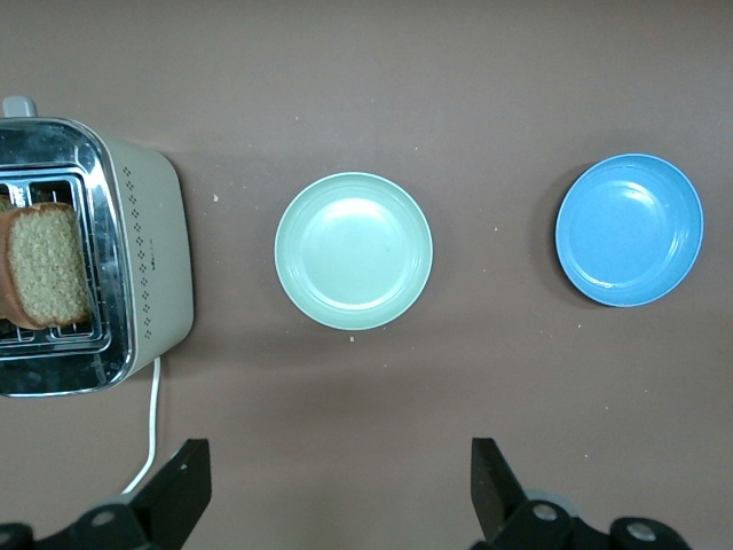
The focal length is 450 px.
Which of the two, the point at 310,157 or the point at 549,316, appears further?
the point at 549,316

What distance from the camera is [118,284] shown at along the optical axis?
39.9 centimetres

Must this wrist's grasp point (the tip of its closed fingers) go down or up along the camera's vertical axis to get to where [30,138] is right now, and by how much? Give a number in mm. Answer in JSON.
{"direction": "up", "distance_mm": 183}

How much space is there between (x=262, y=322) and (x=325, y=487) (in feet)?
0.824

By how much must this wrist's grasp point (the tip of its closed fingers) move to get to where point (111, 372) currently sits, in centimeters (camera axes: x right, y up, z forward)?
(-23.1, -2.5, 24.5)

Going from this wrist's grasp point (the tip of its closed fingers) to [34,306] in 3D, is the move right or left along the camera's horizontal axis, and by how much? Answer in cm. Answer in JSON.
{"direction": "left", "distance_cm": 26.6}

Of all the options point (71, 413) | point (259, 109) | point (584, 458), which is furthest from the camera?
point (584, 458)

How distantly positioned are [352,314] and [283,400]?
154 mm

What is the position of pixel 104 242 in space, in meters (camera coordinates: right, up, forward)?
(-0.236, 0.033, 0.391)

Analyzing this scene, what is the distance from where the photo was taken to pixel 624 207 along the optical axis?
0.584 m

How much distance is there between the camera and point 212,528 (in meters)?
0.622

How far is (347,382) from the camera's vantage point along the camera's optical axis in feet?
1.982

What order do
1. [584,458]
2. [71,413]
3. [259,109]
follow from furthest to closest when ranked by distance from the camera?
[584,458], [71,413], [259,109]

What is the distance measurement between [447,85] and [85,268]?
0.457 meters

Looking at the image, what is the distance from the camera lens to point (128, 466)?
604mm

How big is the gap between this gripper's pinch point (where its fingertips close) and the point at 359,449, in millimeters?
485

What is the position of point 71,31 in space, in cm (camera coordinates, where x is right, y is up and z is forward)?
(-36.2, 30.0, 53.3)

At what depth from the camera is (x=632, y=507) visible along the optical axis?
2.122 feet

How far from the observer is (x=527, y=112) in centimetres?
57.0

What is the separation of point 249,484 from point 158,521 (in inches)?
22.04

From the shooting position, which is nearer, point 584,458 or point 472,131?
point 472,131

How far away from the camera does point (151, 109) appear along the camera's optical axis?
1.800 ft

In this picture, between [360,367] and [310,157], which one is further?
[360,367]

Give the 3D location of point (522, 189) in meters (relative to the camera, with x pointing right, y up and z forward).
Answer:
(0.200, 0.118, 0.582)

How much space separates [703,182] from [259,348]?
637mm

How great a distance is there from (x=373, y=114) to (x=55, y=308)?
406 millimetres

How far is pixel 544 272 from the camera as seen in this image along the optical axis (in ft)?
1.958
